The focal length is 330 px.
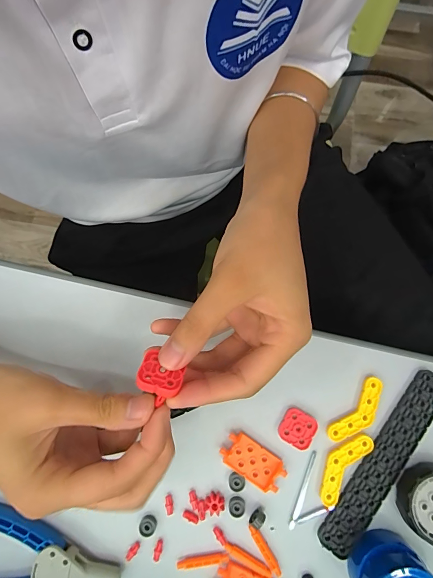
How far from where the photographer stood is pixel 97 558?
0.24 metres

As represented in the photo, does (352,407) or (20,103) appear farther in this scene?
(352,407)

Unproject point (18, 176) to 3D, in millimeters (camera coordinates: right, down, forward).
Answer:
(-173, -98, 290)

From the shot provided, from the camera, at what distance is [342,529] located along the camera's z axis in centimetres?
24.2

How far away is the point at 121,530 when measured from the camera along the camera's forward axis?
0.811 ft

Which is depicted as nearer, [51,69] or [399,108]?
[51,69]

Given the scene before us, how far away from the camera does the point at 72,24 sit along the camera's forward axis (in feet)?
0.61

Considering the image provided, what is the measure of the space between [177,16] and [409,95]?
110.5 centimetres

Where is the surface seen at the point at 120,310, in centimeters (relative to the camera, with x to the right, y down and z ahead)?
(-8.1, 1.8, 28.0)

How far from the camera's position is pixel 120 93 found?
22.5cm

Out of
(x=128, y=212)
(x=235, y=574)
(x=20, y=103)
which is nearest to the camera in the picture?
(x=20, y=103)

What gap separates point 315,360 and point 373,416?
58 millimetres

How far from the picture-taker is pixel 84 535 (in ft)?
0.81

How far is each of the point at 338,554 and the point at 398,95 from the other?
1.20m

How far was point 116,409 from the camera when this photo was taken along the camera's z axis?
18.6cm

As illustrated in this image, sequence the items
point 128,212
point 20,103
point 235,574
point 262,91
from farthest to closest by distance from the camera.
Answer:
1. point 128,212
2. point 262,91
3. point 235,574
4. point 20,103

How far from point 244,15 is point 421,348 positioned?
0.27 meters

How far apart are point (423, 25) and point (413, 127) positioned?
1.066 ft

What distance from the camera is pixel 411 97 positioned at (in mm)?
1006

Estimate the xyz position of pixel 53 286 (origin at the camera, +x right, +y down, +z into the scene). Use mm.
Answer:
(-140, -2, 285)

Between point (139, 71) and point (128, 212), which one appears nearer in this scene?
point (139, 71)

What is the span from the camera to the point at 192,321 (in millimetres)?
186

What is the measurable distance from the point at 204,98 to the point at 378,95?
101.9cm
